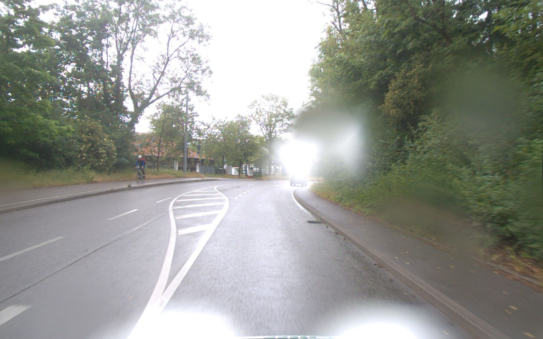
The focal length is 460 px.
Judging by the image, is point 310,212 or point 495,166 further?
point 310,212

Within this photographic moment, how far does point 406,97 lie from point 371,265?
1127cm

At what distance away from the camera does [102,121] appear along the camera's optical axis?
111 feet

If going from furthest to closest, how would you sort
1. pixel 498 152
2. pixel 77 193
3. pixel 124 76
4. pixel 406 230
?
1. pixel 124 76
2. pixel 77 193
3. pixel 406 230
4. pixel 498 152

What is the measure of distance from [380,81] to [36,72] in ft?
53.1

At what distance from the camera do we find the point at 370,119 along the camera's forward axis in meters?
16.4

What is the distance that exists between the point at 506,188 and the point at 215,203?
525 inches

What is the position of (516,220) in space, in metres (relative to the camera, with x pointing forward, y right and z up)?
(6.63, 3.49, -0.74)

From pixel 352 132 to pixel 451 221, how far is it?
9431 millimetres

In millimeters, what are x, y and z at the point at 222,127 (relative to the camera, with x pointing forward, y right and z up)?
(64373, -7535, 5308)

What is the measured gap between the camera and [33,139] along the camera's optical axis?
74.9 feet

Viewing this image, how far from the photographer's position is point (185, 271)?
676cm

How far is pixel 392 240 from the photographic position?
9280 millimetres

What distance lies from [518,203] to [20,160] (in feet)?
86.4

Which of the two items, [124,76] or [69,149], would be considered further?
[124,76]

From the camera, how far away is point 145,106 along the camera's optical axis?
40091 millimetres

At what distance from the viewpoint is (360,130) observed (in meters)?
19.2

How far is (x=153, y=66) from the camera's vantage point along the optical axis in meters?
39.5

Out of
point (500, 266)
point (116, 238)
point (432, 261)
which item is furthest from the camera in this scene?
point (116, 238)

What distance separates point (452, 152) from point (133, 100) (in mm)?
34039

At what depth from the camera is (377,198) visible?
14168 millimetres

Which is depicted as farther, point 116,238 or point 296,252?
point 116,238

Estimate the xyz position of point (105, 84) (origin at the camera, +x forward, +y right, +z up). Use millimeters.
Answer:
(39426, -14701, 6755)
